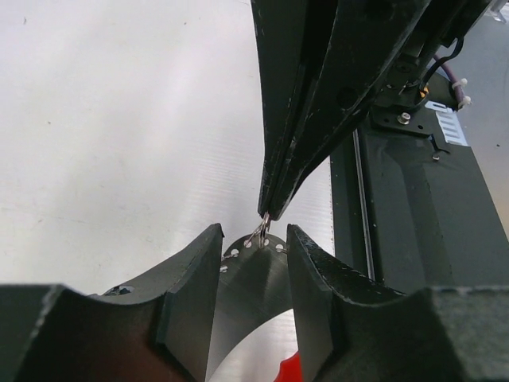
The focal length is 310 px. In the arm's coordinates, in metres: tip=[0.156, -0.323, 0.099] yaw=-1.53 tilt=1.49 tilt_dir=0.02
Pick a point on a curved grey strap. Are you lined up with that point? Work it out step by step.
Curved grey strap: pixel (250, 286)
Going straight down, the gripper lands at: (245, 252)
Error right in the picture ~ 0.004 m
Error up in the picture ~ -0.015 m
Picture right, in the arm's axes = (cos(yaw), sin(yaw)) = (cos(-1.53), sin(-1.53)) = (0.041, -0.999)
Picture up, in the arm's axes = (-sin(yaw), cos(yaw)) = (0.999, 0.041)
Move = error right * picture right + error up * picture up = 0.004 * (0.041, -0.999) + (-0.015) * (0.999, 0.041) = (-0.015, -0.005) m
New position = tip + move = (0.156, -0.323) + (-0.015, -0.005) = (0.141, -0.328) m
Distance to move = sqrt((-0.015)**2 + (-0.005)**2) = 0.016 m
Lined up (within 0.02 m)? 0.016 < 0.02, so yes
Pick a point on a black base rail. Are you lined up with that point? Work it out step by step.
Black base rail: pixel (406, 223)
Going straight down, the gripper lands at: (245, 252)
Error right in the picture ~ 0.153 m
Error up in the picture ~ 0.067 m
Picture right, in the arm's axes = (cos(yaw), sin(yaw)) = (cos(-1.53), sin(-1.53)) = (0.041, -0.999)
Picture up, in the arm's axes = (-sin(yaw), cos(yaw)) = (0.999, 0.041)
Move = error right * picture right + error up * picture up = 0.153 * (0.041, -0.999) + 0.067 * (0.999, 0.041) = (0.073, -0.150) m
New position = tip + move = (0.156, -0.323) + (0.073, -0.150) = (0.229, -0.473) m
Distance to move = sqrt(0.073**2 + (-0.150)**2) = 0.167 m
Lined up (within 0.02 m)? 0.167 >= 0.02, so no
